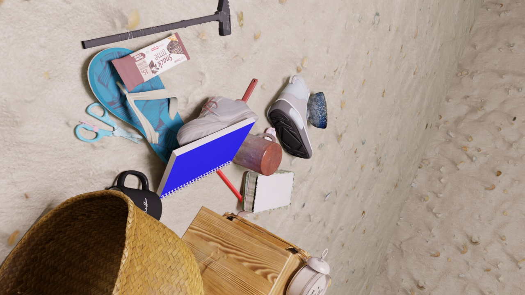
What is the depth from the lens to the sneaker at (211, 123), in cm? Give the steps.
Edges: (176, 139), (254, 112)
Actual size across the line of sight ~ 17.7 cm
Size in pixels = sqrt((254 - 176)**2 + (139 - 112)**2) = 83 px
Focal length ~ 380 px
Depth = focal length * actual size / size in pixels = 380 * 17.7 / 83 = 81.0 cm
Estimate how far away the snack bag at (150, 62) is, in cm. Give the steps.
Edges: (120, 76), (182, 42)
Actual size across the line of sight ~ 12.5 cm
Size in pixels = sqrt((182 - 120)**2 + (76 - 42)**2) = 71 px
Depth = focal length * actual size / size in pixels = 380 * 12.5 / 71 = 66.9 cm
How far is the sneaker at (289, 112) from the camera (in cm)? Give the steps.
Edges: (295, 74), (299, 157)
Actual size across the line of sight ~ 24.4 cm
Size in pixels = sqrt((299 - 295)**2 + (157 - 74)**2) = 83 px
Depth = focal length * actual size / size in pixels = 380 * 24.4 / 83 = 111.7 cm
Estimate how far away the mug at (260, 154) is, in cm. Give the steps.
Edges: (240, 145), (279, 165)
Actual size across the line of sight ~ 11.1 cm
Size in pixels = sqrt((279 - 240)**2 + (165 - 145)**2) = 44 px
Depth = focal length * actual size / size in pixels = 380 * 11.1 / 44 = 95.9 cm
